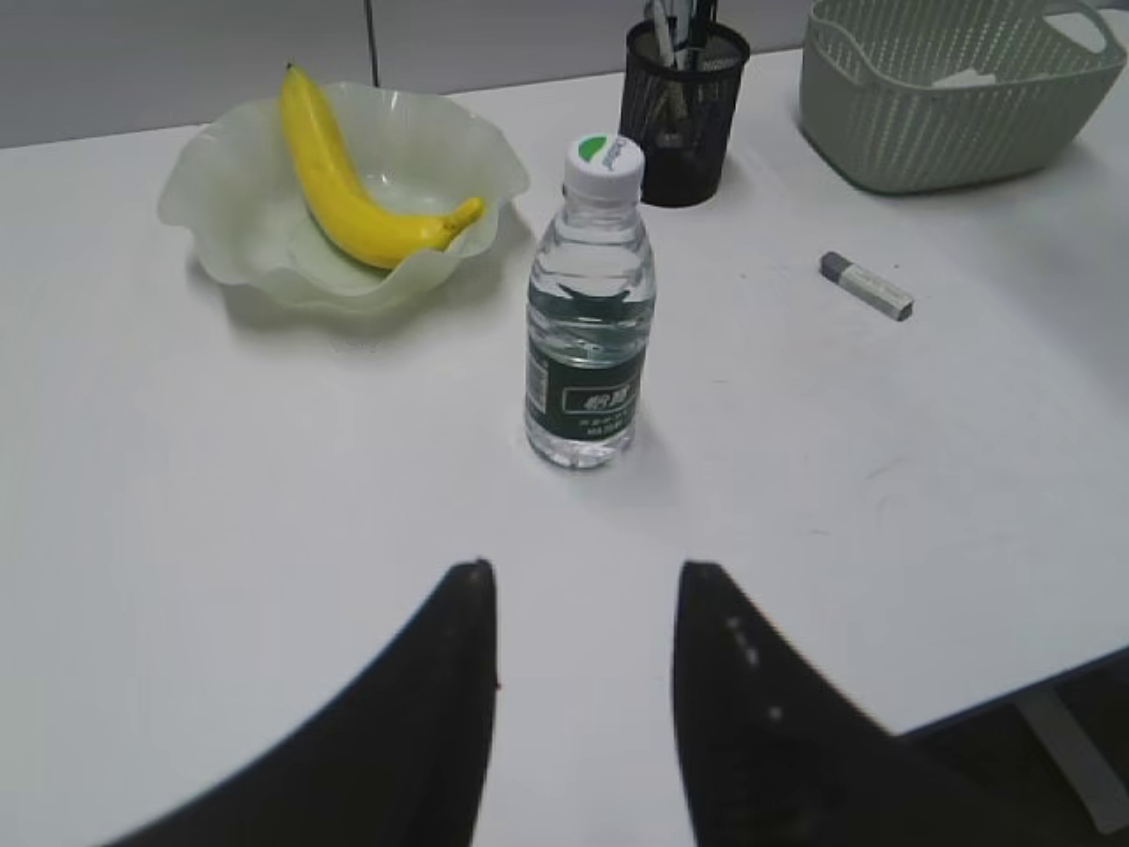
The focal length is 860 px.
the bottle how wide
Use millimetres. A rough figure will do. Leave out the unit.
57
